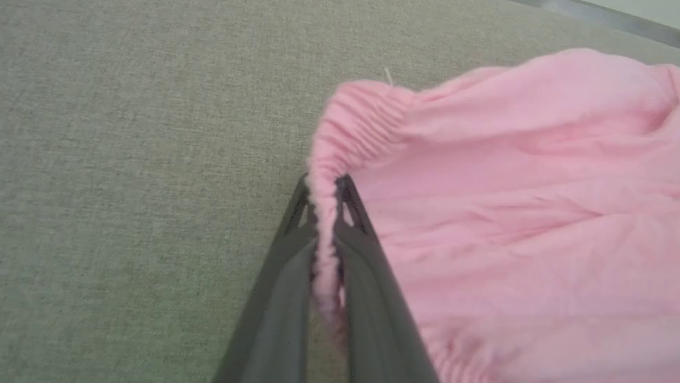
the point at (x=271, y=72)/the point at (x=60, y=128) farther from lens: The point at (x=271, y=72)
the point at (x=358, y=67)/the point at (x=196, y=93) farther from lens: The point at (x=358, y=67)
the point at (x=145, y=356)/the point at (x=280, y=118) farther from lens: The point at (x=280, y=118)
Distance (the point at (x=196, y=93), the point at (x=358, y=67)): 9.3cm
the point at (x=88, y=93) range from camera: 14.6cm
